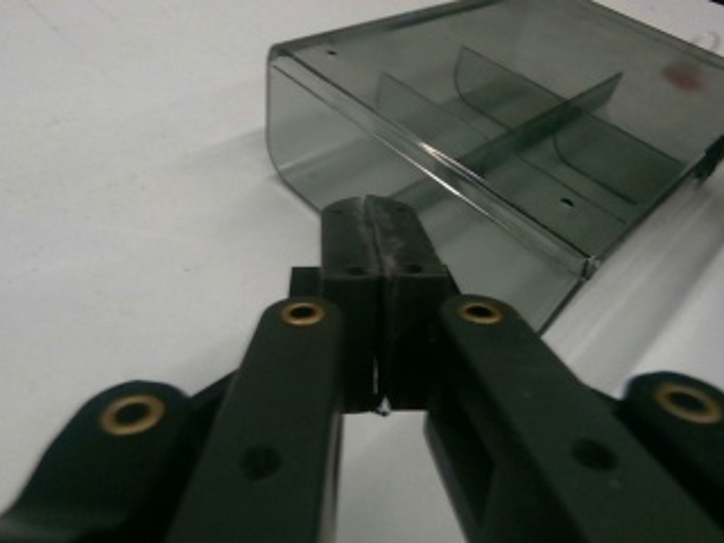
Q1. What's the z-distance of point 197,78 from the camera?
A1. 23.0 cm

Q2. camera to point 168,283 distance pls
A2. 14.8 cm

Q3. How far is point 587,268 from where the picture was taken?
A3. 11.6 cm

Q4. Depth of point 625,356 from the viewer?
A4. 16.5 cm

